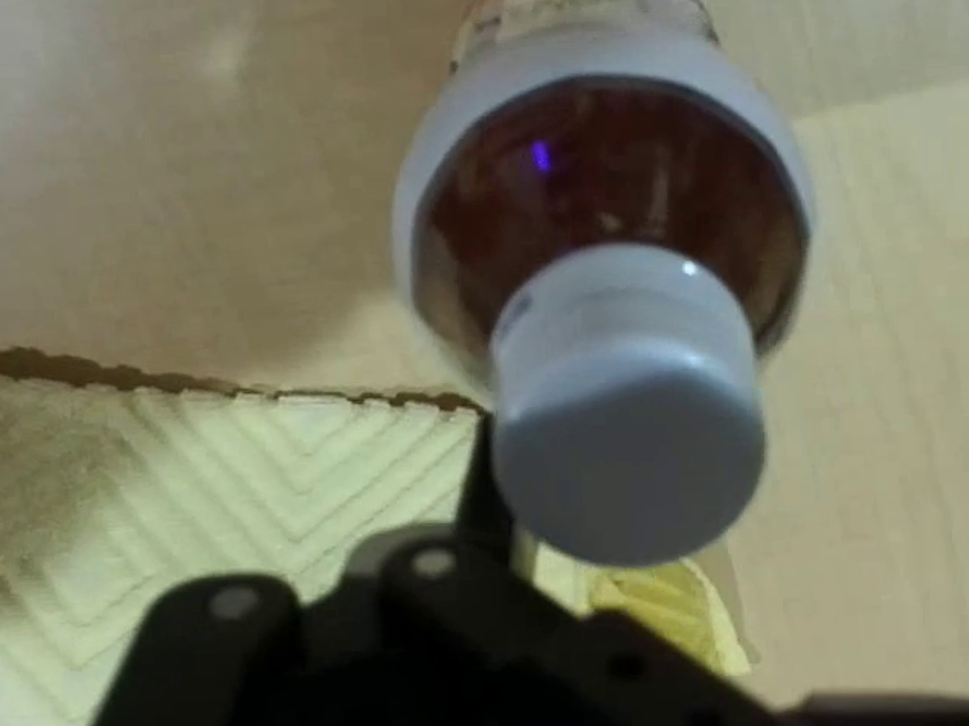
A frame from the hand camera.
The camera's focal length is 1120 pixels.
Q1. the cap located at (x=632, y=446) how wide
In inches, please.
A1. I'd say 1.3 in.

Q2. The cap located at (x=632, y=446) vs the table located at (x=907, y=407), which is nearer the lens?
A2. The cap, I think.

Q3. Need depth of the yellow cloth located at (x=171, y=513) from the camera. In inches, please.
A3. That's 13.2 in.

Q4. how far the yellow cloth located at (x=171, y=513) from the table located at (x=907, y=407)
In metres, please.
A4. Around 0.233 m, point to point.

